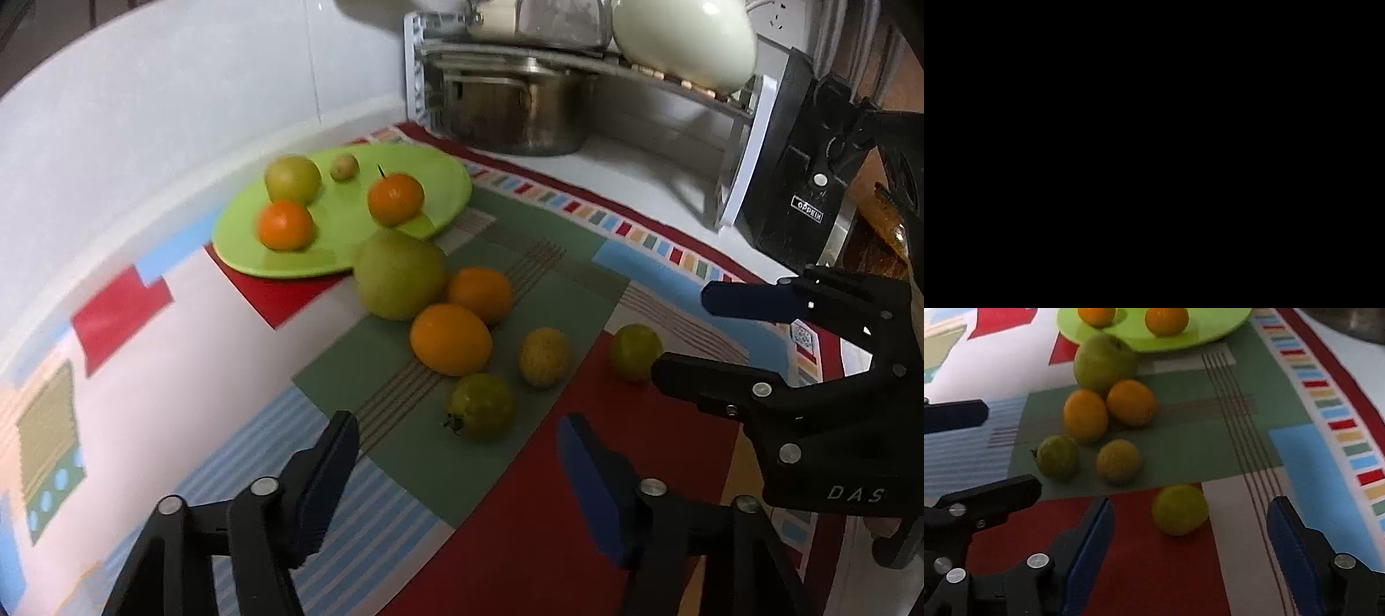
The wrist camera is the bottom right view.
How much jaw opening does the large green pear @ (1103, 362) require in cm? A rough figure will do.
Answer: roughly 5cm
Tell me which of the green plate @ (1225, 313) and the large green pear @ (1103, 362) is more distant from the lens.
Answer: the green plate
I'm curious how wide the lime-green fruit @ (1179, 509) is. In cm, please. A rough figure will do.
Answer: roughly 3cm
